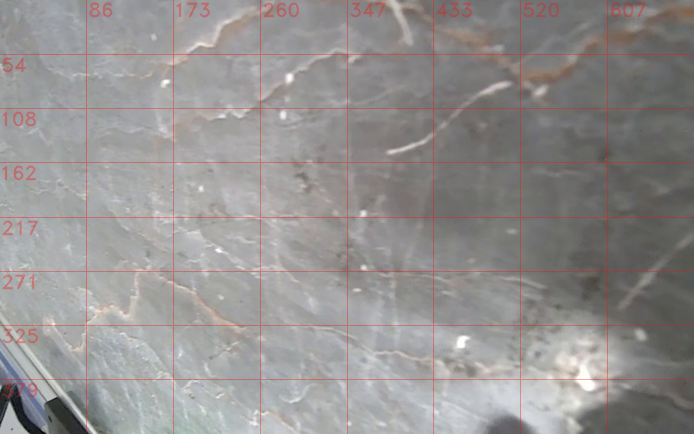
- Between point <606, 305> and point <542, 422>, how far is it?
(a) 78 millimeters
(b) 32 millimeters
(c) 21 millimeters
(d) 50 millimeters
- (b) 32 millimeters
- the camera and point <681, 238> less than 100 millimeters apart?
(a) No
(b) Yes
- (b) Yes
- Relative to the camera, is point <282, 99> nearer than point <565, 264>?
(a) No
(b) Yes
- (a) No
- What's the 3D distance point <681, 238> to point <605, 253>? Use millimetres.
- 12 millimeters
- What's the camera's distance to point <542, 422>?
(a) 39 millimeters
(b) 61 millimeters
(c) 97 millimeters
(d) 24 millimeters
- (c) 97 millimeters
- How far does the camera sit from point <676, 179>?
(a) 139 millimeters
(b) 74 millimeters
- (b) 74 millimeters
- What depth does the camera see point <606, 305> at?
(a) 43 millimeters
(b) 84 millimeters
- (b) 84 millimeters
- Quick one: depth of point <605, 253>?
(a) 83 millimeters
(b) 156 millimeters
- (a) 83 millimeters
